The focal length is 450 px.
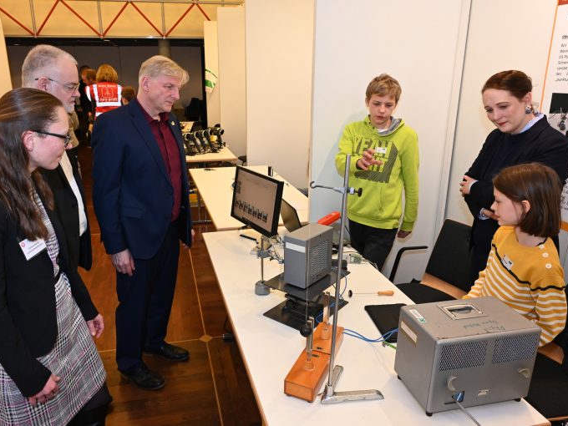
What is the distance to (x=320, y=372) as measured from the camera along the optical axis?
1.40 metres

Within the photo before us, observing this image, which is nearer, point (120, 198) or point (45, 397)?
point (45, 397)

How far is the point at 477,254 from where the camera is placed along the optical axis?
91.8 inches

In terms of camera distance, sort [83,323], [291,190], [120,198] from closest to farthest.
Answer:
1. [83,323]
2. [120,198]
3. [291,190]

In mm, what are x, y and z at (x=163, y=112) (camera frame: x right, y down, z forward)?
(-618, -515, 2249)

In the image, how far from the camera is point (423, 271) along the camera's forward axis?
3343mm

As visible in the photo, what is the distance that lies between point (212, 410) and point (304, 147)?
3254 mm

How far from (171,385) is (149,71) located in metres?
1.71

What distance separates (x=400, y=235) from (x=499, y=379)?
1.48 m

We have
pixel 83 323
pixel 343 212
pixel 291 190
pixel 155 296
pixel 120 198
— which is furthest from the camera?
pixel 291 190

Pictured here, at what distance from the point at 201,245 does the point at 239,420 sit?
260 cm

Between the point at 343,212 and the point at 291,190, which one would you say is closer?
the point at 343,212

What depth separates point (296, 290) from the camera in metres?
1.70

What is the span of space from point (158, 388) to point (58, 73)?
5.57 ft

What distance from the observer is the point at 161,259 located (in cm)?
242

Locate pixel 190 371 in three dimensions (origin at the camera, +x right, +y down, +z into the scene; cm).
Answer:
(-56, 94, 263)

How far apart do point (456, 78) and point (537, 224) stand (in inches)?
58.9

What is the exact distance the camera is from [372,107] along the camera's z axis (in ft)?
7.97

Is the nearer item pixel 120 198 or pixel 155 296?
pixel 120 198

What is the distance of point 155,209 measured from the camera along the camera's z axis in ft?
7.20

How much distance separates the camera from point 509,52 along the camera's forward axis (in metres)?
2.56

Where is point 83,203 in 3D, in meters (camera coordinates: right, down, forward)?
(-0.92, -0.04, 1.99)

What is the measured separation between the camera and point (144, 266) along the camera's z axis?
226 centimetres
